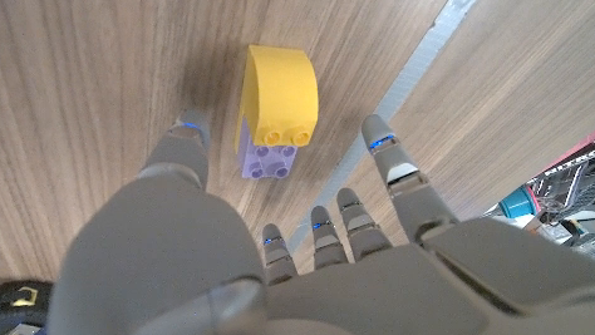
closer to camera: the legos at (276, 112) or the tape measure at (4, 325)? That's the legos.
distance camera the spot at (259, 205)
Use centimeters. Roughly 24.4 centimeters.
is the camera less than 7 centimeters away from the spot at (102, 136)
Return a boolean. false
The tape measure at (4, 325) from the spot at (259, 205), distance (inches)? approx 9.1 inches
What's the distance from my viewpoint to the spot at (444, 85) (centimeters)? Maybe 22.2 centimeters.
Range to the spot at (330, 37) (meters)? Depth: 0.165 meters.
